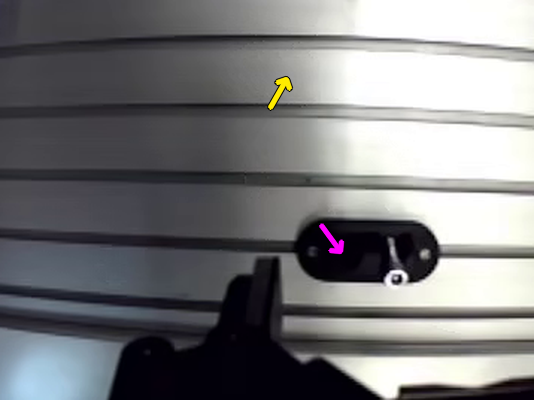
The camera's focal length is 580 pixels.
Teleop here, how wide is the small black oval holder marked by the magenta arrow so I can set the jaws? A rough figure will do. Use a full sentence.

The real width of the small black oval holder marked by the magenta arrow is roughly 5 centimetres.

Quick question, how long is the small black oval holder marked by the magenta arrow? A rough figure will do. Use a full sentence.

Taking its longest dimension, the small black oval holder marked by the magenta arrow measures about 11 centimetres.

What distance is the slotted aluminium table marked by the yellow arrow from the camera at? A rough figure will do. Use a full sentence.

The z-distance from the camera to the slotted aluminium table marked by the yellow arrow is 40 centimetres.

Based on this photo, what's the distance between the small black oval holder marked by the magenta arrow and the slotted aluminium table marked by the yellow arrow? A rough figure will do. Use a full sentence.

The actual distance between the small black oval holder marked by the magenta arrow and the slotted aluminium table marked by the yellow arrow is close to 13 centimetres.

